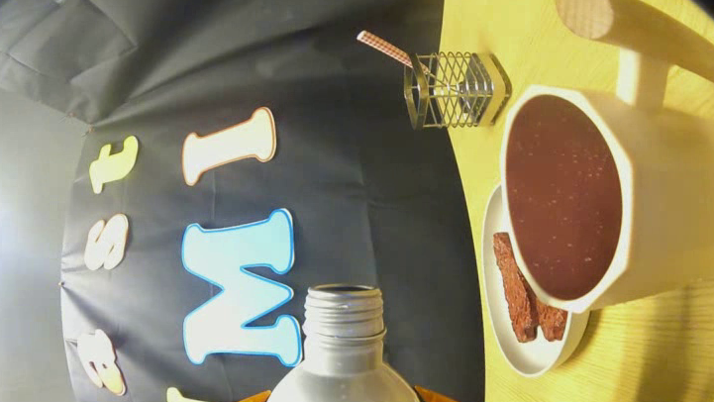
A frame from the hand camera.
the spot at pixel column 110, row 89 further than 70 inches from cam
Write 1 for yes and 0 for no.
0
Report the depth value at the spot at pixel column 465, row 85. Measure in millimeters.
Looks like 348 millimeters.
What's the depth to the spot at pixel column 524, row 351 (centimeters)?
Somewhere near 25.1 centimeters.
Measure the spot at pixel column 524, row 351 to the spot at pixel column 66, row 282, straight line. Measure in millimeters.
Estimated: 1320 millimeters.
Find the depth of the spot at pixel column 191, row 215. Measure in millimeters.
It's 722 millimeters away.
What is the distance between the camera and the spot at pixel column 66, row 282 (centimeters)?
The camera is 78.0 centimeters from the spot at pixel column 66, row 282.
